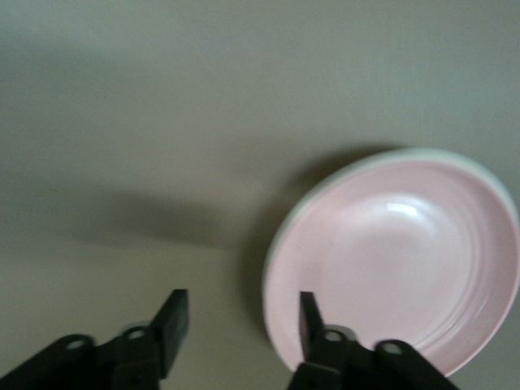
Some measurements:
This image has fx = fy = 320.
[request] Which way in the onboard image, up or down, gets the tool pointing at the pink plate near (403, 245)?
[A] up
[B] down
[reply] [A]
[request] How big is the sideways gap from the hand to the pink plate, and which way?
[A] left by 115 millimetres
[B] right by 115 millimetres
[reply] [B]
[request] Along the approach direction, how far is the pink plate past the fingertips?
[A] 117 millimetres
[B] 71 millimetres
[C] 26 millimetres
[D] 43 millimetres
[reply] [B]
